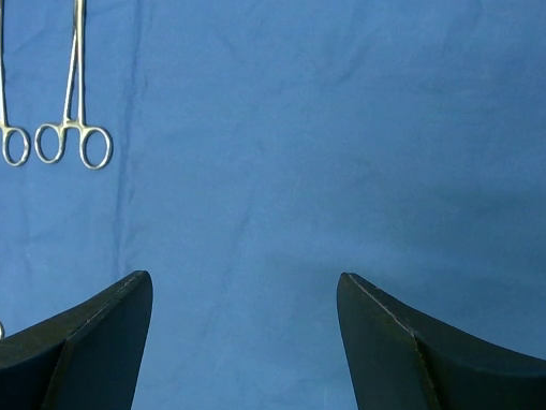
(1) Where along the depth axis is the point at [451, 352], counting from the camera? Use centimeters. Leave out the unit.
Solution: 7.6
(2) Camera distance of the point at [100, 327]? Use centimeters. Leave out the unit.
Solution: 9.7
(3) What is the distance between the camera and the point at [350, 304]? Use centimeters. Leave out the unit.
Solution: 13.2
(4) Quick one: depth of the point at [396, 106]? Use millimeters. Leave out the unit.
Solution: 246
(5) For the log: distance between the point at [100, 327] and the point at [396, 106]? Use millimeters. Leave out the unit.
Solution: 204
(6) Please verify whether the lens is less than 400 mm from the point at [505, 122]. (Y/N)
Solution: Y
